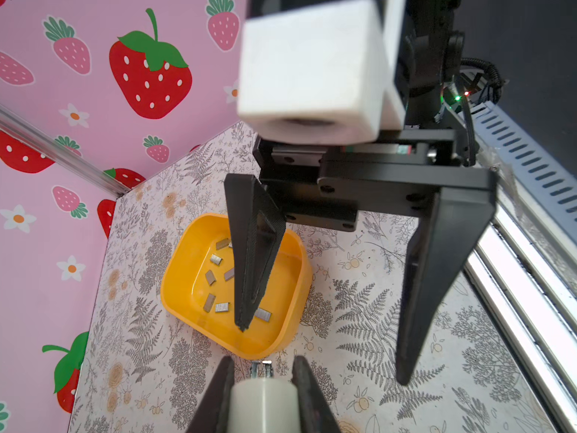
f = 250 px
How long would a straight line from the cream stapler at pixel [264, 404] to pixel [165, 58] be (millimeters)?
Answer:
roughly 657 millimetres
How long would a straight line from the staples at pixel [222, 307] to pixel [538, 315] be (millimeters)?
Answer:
roughly 385 millimetres
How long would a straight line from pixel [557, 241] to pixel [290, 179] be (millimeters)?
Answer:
roughly 310 millimetres
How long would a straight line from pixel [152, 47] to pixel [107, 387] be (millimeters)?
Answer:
roughly 649 millimetres
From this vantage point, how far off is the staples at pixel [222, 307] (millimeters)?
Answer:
roughly 402 millimetres
